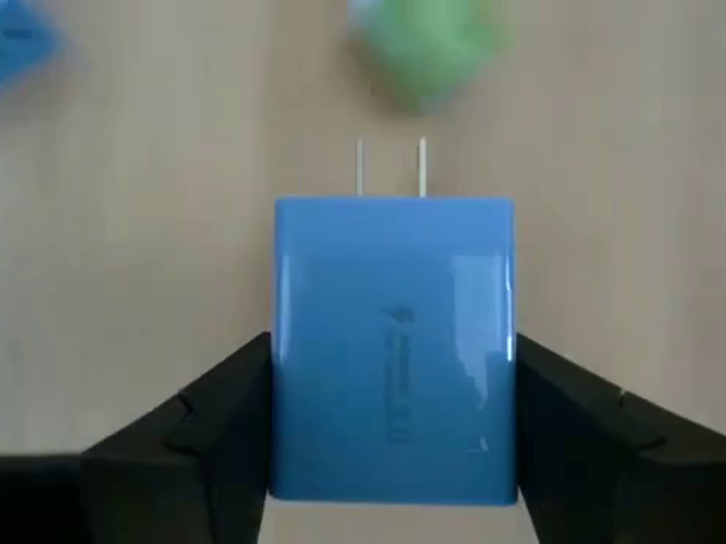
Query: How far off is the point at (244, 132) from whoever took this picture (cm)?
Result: 14.7 cm
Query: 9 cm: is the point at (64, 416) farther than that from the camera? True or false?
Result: true
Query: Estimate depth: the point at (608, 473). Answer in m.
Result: 0.065 m
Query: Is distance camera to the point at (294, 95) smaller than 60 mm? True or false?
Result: false
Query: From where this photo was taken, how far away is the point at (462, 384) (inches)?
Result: 3.4 in
